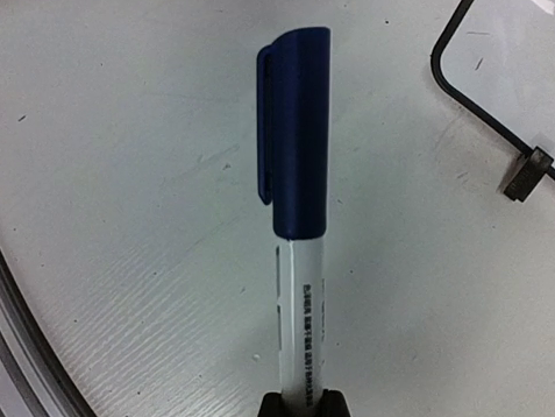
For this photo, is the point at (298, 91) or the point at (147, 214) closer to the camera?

the point at (298, 91)

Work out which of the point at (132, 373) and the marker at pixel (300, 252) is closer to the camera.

the marker at pixel (300, 252)

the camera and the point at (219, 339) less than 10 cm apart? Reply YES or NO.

NO

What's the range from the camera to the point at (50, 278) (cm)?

20.9 cm

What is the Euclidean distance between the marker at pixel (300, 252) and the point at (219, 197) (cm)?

14.5 cm

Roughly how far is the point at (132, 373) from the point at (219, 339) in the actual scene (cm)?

5.3 cm

